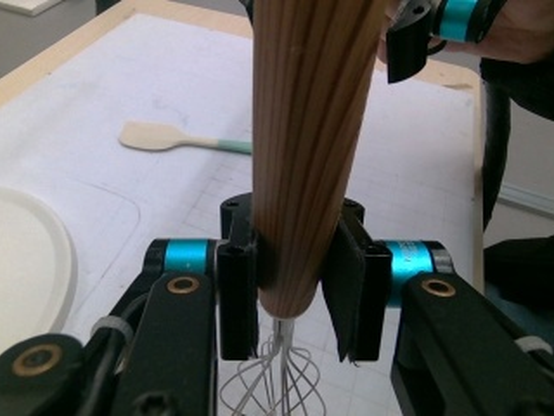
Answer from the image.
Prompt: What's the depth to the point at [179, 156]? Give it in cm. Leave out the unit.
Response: 37

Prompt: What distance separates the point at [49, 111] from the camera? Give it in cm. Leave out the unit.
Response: 40

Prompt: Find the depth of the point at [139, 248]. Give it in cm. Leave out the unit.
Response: 30

